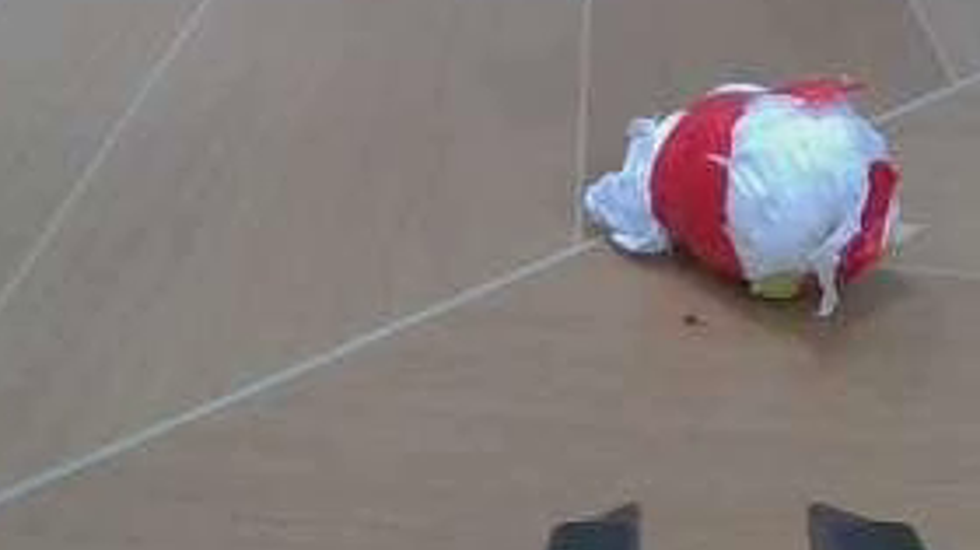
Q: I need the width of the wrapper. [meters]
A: 0.054
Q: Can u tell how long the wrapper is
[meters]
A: 0.079
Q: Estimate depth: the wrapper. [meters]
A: 0.350
